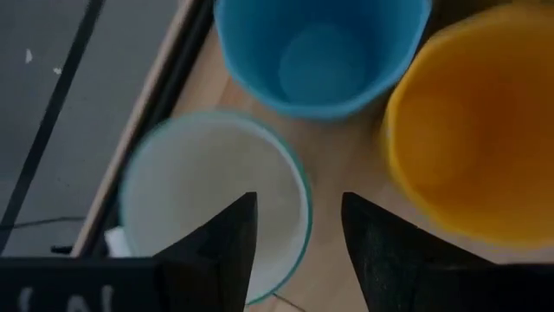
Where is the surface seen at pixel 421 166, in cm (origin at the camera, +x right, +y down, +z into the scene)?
(9.6, 0.5, 18.9)

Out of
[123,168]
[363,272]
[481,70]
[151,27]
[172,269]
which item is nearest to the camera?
[172,269]

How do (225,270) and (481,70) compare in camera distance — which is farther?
(481,70)

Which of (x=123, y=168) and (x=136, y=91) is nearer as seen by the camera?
(x=123, y=168)

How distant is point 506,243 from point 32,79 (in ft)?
5.557

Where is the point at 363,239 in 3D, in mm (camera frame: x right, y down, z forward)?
(26, 25, 86)

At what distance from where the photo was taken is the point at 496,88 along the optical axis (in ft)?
0.463

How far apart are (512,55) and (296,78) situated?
0.429 ft

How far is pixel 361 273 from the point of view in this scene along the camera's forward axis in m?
0.089

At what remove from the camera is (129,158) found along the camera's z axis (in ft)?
0.894

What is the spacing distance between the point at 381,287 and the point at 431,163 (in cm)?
13.9

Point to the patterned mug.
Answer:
(212, 204)

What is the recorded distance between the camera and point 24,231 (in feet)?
4.249

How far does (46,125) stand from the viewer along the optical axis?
124.3 centimetres

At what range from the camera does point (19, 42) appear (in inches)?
49.28

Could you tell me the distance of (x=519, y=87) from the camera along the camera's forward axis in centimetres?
12.9

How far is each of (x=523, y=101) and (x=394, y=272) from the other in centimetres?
12.3

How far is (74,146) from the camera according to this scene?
3.994 ft
